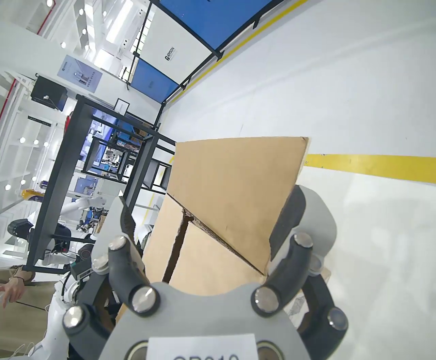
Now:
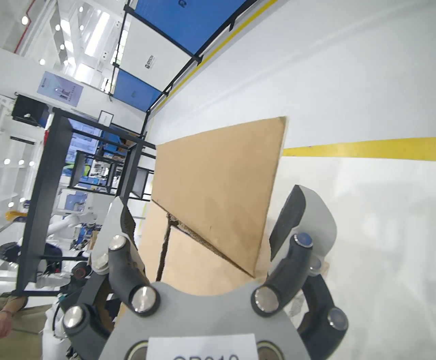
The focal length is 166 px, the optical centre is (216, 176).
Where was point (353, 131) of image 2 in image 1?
[370, 145]
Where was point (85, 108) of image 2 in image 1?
[103, 94]
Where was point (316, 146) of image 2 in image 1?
[331, 156]
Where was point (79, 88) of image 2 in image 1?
[98, 74]
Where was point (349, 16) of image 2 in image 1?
[378, 26]
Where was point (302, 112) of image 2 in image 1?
[320, 120]
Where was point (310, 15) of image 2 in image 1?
[338, 21]
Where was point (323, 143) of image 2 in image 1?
[338, 153]
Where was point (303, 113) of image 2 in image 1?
[321, 120]
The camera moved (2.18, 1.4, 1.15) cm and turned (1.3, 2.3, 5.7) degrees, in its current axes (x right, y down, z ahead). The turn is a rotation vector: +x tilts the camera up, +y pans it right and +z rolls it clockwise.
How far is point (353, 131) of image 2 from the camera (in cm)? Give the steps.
Same point in image 1: (370, 145)
Lens distortion: too large to triangulate
Depth ~ 73.4 cm
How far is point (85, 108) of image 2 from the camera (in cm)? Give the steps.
Same point in image 1: (103, 94)
Lens distortion: too large to triangulate
Depth ~ 285.2 cm
